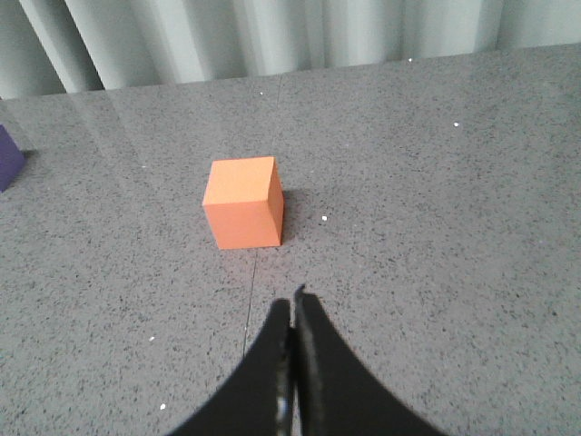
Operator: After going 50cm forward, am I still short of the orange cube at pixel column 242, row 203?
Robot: No
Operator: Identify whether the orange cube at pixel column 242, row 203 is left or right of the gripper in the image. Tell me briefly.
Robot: That's left.
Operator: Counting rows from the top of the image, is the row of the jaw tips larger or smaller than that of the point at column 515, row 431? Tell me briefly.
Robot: The row number is smaller for the jaw tips.
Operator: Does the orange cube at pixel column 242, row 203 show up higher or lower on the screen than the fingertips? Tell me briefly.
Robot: In the camera image, the orange cube at pixel column 242, row 203 appears higher than the fingertips.
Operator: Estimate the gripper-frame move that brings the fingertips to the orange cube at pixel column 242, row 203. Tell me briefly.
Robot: It's 4.4cm left, 6.2cm down and 26.6cm forward in the gripper's frame.
